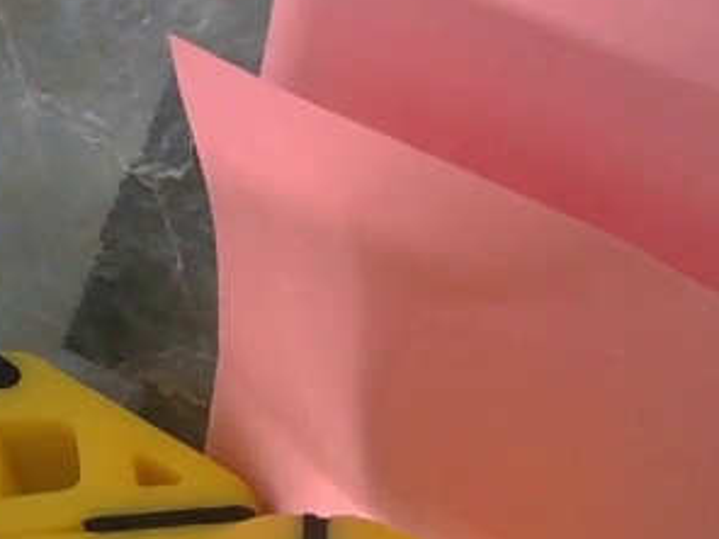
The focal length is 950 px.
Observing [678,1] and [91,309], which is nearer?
[678,1]

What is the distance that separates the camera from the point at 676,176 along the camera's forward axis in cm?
7.7

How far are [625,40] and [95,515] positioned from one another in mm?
79

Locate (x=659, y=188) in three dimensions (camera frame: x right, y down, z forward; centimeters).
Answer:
(2.5, -0.7, 7.8)

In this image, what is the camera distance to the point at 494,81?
84 mm

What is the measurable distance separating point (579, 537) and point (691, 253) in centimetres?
3.0

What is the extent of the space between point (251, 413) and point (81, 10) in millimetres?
55

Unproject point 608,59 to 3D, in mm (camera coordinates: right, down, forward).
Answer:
(20, -17, 77)

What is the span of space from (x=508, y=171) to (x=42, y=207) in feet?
0.26

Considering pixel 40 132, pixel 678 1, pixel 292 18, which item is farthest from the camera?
pixel 40 132

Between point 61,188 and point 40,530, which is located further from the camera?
point 61,188

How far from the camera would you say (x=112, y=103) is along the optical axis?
119 mm

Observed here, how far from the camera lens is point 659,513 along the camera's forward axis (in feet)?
0.28

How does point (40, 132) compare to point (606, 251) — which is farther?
point (40, 132)

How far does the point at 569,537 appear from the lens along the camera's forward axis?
92mm

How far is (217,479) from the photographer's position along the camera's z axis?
122mm

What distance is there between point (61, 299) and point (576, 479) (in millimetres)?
85

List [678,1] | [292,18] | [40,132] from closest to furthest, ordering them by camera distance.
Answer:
[678,1] → [292,18] → [40,132]

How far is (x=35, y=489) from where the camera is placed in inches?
4.95

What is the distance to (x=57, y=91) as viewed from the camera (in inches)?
4.95

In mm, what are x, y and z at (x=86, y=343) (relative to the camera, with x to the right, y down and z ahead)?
(-41, 11, 142)

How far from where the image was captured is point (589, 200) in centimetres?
8.3
